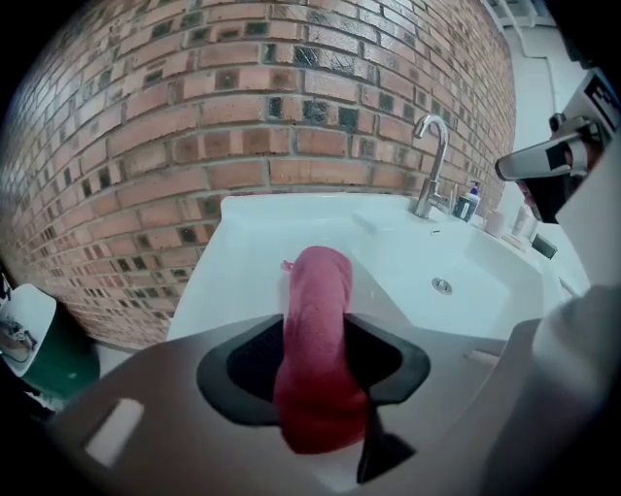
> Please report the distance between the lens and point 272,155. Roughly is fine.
26 centimetres
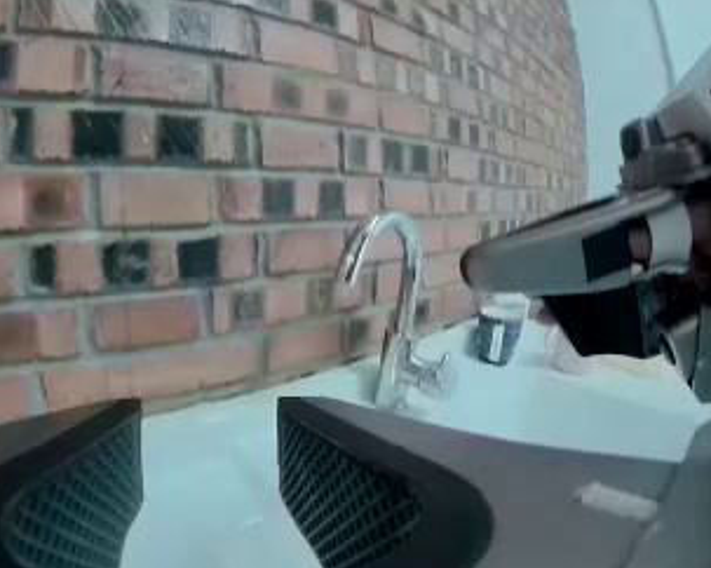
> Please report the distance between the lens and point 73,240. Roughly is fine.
24 centimetres
